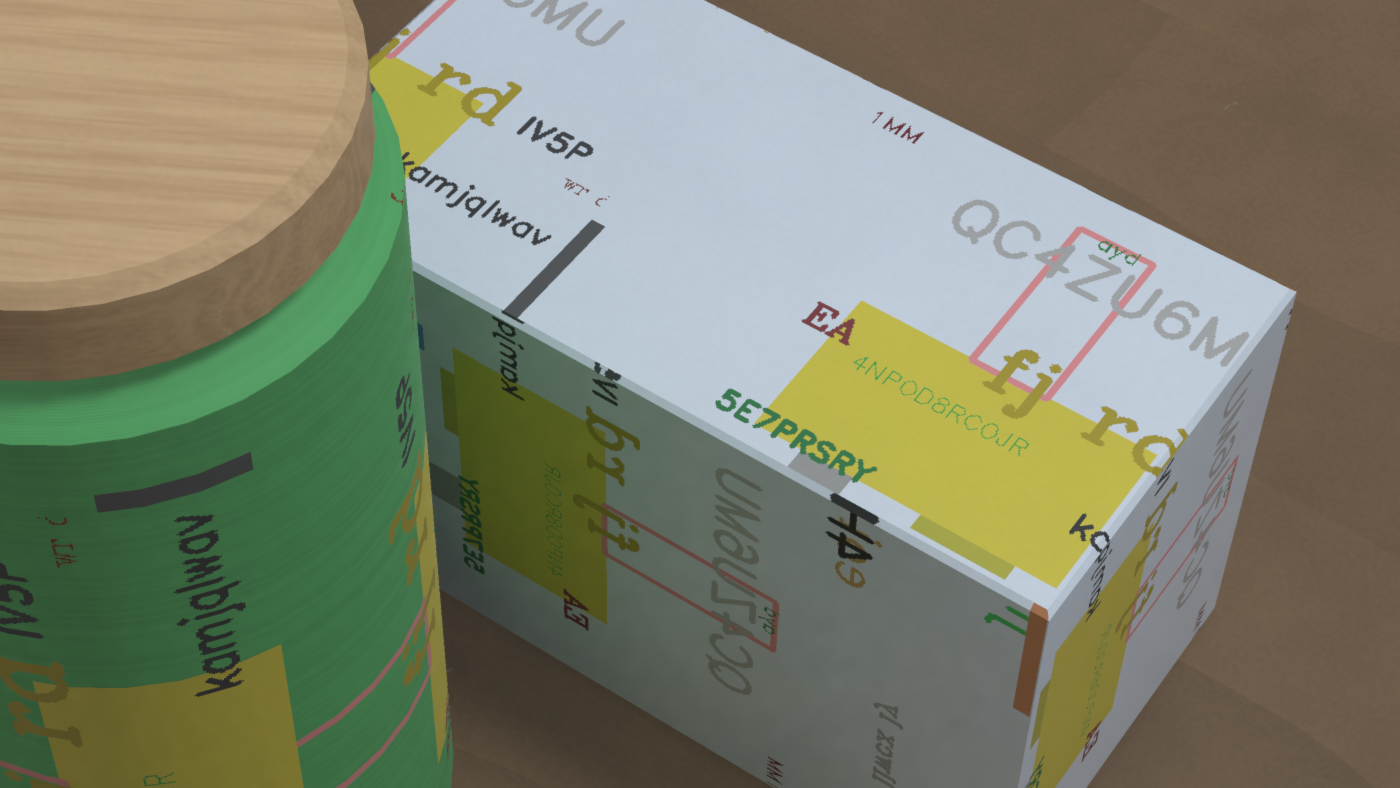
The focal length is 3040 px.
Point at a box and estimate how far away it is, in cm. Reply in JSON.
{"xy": [810, 397], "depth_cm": 38.5}
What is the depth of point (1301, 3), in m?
0.538
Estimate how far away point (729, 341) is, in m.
0.390
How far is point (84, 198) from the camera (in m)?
0.307
